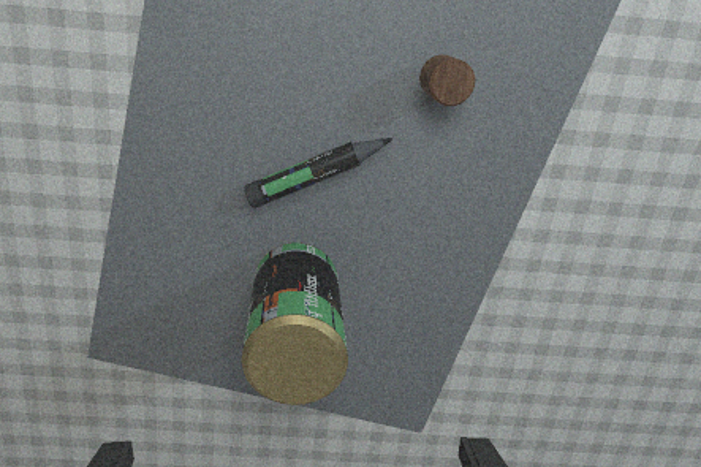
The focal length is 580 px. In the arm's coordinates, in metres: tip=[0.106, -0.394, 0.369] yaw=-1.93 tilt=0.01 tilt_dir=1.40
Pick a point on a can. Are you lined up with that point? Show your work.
Can: pixel (295, 326)
Where the gripper would land: (299, 164)
Error right in the image: about -0.003 m
Error up in the image: about -0.069 m
Image right, in the arm's axes = (cos(yaw), sin(yaw)) = (cos(-1.93), sin(-1.93)) = (-0.352, -0.936)
Image up, in the arm's axes = (-sin(yaw), cos(yaw)) = (0.936, -0.352)
Move = error right * image right + error up * image up = -0.003 * (-0.352, -0.936) + (-0.069) * (0.936, -0.352) = (-0.064, 0.027) m
Target = tip + move = (0.106, -0.394) + (-0.064, 0.027) = (0.042, -0.367) m
Length of the move = sqrt((-0.064)^2 + 0.027^2) = 0.069 m
Lined up (within 0.02 m)? 0.069 >= 0.02, so no
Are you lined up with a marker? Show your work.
Marker: pixel (310, 171)
Where the gripper would land: (299, 164)
Error right in the image: about 0.008 m
Error up in the image: about -0.004 m
Image right, in the arm's axes = (cos(yaw), sin(yaw)) = (cos(-1.93), sin(-1.93)) = (-0.352, -0.936)
Image up, in the arm's axes = (-sin(yaw), cos(yaw)) = (0.936, -0.352)
Move = error right * image right + error up * image up = 0.008 * (-0.352, -0.936) + (-0.004) * (0.936, -0.352) = (-0.007, -0.006) m
Target = tip + move = (0.106, -0.394) + (-0.007, -0.006) = (0.099, -0.400) m
Length of the move = sqrt((-0.007)^2 + (-0.006)^2) = 0.009 m
Lined up (within 0.02 m)? 0.009 < 0.02, so yes
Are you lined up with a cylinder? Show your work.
Cylinder: pixel (447, 79)
Where the gripper would land: (299, 164)
Error right in the image: about 0.093 m
Error up in the image: about 0.062 m
Image right, in the arm's axes = (cos(yaw), sin(yaw)) = (cos(-1.93), sin(-1.93)) = (-0.352, -0.936)
Image up, in the arm's axes = (-sin(yaw), cos(yaw)) = (0.936, -0.352)
Move = error right * image right + error up * image up = 0.093 * (-0.352, -0.936) + 0.062 * (0.936, -0.352) = (0.025, -0.109) m
Target = tip + move = (0.106, -0.394) + (0.025, -0.109) = (0.131, -0.503) m
Length of the move = sqrt(0.025^2 + (-0.109)^2) = 0.112 m
Lined up (within 0.02 m)? 0.112 >= 0.02, so no
